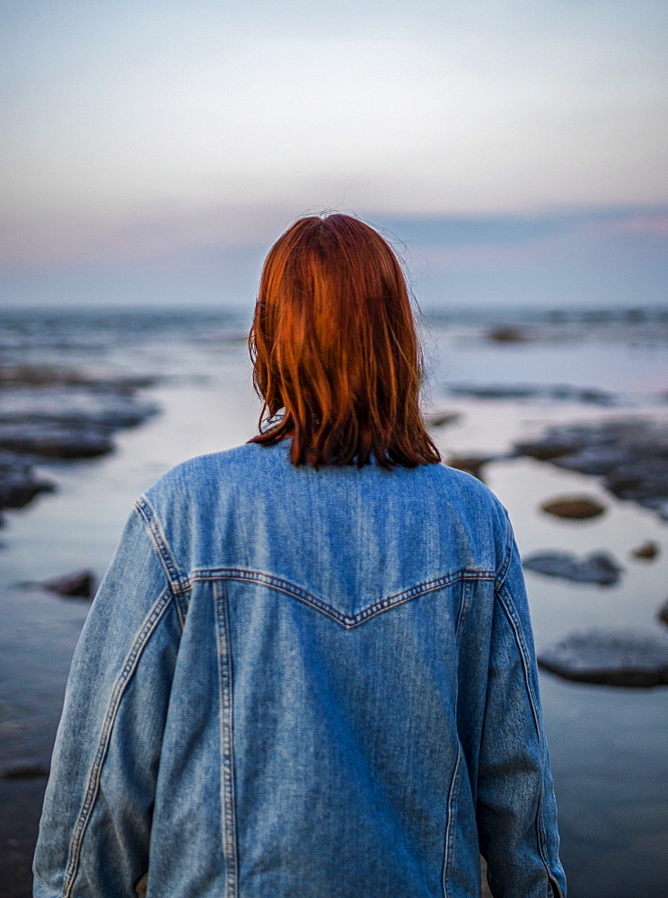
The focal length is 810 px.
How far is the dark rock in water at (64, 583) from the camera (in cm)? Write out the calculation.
Opposite edges: (39, 583), (94, 587)
True span ≈ 35.6 cm
Apparent span = √((94 - 39)² + (587 - 583)²) = 55 px
Depth = focal length · true span / apparent span = 810 · 35.6 / 55 = 524.3 cm
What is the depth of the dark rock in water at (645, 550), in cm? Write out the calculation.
Opposite edges: (631, 552), (659, 552)
True span ≈ 21.5 cm
Apparent span = 659 - 631 = 28 px
Depth = focal length · true span / apparent span = 810 · 21.5 / 28 = 622.0 cm
